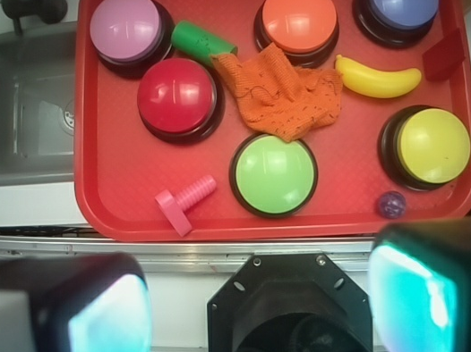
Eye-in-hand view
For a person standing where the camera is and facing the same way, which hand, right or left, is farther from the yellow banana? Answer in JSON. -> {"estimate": "left"}
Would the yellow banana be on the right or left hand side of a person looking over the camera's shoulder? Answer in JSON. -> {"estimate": "right"}
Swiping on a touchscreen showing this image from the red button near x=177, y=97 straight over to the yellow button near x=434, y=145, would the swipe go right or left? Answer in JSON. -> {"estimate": "right"}
